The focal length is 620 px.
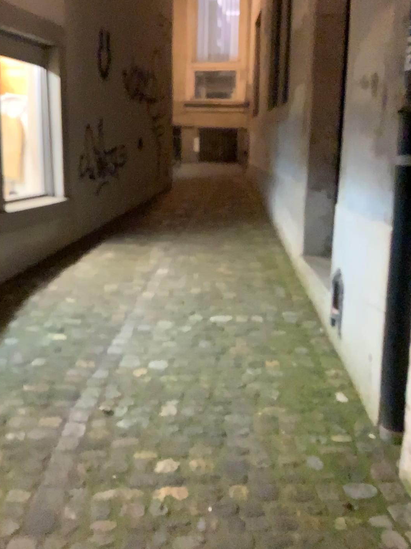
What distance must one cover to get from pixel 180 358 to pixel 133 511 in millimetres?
1140

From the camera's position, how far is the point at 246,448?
2325mm

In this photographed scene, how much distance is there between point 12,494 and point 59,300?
187 cm

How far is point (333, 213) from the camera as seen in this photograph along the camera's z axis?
4.12 metres

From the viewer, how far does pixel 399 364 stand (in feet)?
7.72

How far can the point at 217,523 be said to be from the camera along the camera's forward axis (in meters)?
1.94

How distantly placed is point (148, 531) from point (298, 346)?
5.00ft

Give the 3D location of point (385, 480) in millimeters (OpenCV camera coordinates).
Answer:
(618, 704, 2130)

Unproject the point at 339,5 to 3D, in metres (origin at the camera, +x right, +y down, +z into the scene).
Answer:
(0.85, -1.71, 3.89)

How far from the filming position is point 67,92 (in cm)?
479

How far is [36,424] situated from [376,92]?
1909 millimetres

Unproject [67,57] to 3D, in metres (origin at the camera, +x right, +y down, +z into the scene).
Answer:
(-1.05, -1.66, 4.76)

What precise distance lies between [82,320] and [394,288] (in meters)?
1.85

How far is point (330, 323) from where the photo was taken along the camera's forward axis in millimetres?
3396

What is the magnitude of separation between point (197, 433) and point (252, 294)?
167cm

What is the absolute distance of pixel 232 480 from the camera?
215cm

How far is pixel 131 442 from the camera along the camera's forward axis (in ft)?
7.77

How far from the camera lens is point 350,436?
2.38 m
